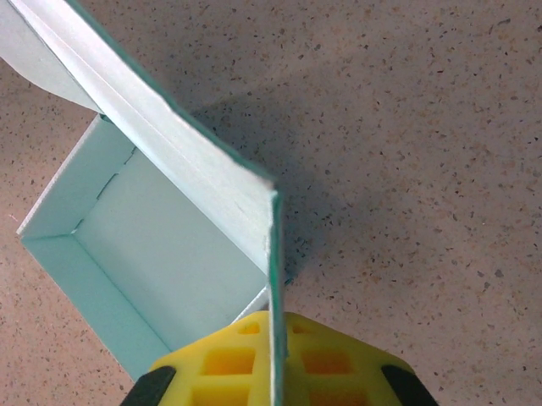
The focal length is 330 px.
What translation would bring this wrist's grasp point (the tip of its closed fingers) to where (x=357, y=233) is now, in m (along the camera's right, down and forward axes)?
(0.050, -0.018, 0.107)

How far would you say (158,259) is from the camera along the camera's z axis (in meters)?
0.23

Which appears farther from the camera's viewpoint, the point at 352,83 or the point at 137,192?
the point at 137,192

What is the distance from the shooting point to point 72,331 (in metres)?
0.26

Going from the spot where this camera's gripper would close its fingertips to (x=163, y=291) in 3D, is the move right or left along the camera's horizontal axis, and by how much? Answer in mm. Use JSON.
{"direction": "left", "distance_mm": 78}

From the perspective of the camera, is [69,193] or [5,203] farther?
[5,203]

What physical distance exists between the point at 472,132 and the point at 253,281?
0.16 m

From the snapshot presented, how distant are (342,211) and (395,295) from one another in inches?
2.29

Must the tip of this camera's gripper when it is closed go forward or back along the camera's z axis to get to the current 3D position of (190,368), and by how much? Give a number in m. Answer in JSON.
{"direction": "back", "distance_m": 0.030}

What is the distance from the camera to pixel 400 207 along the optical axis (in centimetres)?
19.4

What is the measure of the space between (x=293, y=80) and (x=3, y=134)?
25.1 cm

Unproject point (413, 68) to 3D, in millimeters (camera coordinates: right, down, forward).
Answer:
(83, -82, 194)

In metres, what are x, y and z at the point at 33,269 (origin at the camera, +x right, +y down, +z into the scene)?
(-0.194, 0.051, 0.266)

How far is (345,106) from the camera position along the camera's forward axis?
0.669ft

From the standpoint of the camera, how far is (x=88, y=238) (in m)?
0.25

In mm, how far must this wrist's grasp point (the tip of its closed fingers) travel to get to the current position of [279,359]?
28

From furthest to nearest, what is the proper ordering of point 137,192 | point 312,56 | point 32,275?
point 32,275 → point 137,192 → point 312,56

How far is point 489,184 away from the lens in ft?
0.60

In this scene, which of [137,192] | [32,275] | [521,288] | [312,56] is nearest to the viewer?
[521,288]

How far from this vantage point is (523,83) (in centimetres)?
17.9

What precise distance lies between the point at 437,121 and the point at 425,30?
0.180 ft

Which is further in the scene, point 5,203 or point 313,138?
point 5,203

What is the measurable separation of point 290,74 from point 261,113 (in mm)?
31

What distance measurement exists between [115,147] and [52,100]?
9.5cm

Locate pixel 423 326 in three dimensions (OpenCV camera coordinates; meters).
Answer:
(0.087, 0.070, 0.190)

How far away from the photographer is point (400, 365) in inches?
2.48

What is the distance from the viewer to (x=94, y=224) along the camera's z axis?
248mm
